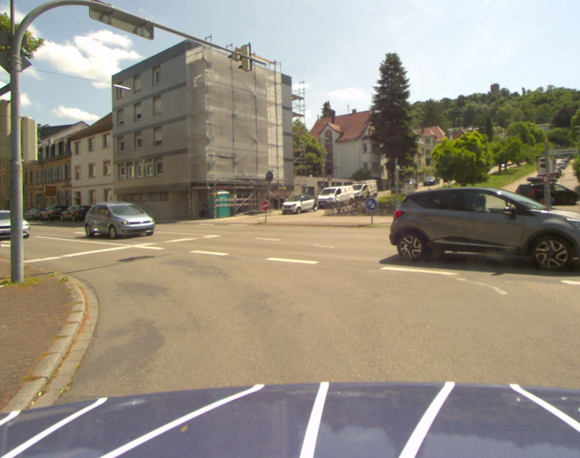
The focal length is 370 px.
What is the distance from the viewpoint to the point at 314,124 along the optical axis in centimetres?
6566

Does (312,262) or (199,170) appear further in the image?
(199,170)

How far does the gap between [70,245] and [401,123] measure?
50.0 m

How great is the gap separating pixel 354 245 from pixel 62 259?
9.06m

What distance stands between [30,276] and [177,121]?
24609 millimetres

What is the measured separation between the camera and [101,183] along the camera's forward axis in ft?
141

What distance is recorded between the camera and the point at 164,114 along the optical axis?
32.9 meters

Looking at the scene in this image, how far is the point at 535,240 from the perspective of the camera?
6.21 meters

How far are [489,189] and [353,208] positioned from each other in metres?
22.4

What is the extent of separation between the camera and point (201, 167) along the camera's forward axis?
30807 mm

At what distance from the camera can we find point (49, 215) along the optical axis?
4235 cm

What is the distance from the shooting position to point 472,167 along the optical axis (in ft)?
116

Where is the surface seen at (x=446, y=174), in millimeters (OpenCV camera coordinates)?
(15771, -5396, 35377)

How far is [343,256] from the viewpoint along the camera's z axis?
9773mm

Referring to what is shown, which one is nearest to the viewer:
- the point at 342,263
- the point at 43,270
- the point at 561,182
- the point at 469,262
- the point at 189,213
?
the point at 469,262

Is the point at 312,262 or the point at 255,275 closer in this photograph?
the point at 255,275

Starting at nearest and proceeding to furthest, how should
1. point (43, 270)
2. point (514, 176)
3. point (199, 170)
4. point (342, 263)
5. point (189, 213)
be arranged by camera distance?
1. point (342, 263)
2. point (43, 270)
3. point (199, 170)
4. point (189, 213)
5. point (514, 176)

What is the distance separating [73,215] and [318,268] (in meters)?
37.1

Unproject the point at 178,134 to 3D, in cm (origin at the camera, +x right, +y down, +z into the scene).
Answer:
(-917, -794, 3146)

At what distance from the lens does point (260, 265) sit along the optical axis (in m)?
9.32

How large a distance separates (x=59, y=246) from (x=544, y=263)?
1701cm

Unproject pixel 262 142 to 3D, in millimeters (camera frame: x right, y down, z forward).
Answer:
(-2479, -8385, 35484)

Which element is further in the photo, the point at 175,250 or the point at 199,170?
the point at 199,170
